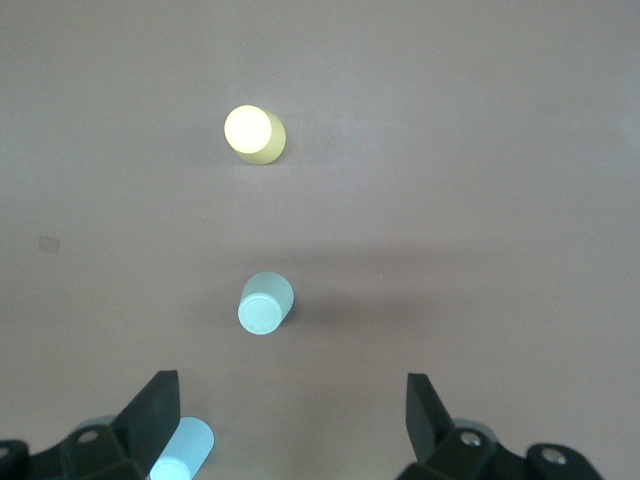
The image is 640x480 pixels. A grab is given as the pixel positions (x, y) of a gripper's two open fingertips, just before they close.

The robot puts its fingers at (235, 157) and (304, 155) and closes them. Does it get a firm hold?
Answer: No

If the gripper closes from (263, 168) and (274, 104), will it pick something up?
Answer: Yes

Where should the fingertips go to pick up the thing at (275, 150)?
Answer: [[238, 162], [272, 107]]

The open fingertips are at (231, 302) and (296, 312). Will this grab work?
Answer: Yes

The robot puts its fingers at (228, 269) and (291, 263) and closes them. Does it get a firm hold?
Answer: No

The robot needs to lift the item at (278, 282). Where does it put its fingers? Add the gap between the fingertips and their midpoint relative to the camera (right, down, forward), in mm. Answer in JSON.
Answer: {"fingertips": [[237, 290], [291, 317]], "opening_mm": 81, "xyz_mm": [-78, 84, 521]}

